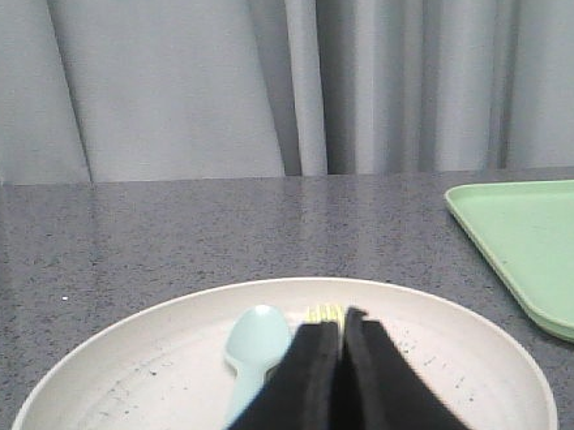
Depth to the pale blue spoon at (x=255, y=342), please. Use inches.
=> It's 12.4 inches away.
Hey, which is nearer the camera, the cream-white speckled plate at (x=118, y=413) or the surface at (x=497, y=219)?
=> The cream-white speckled plate at (x=118, y=413) is closer to the camera.
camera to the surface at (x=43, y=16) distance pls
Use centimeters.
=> I'd say 60.5 centimeters.
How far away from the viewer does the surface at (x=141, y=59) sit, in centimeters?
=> Around 62.2 centimeters.
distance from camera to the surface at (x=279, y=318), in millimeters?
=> It's roughly 333 millimeters from the lens.
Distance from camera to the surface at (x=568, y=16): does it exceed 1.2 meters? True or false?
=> false
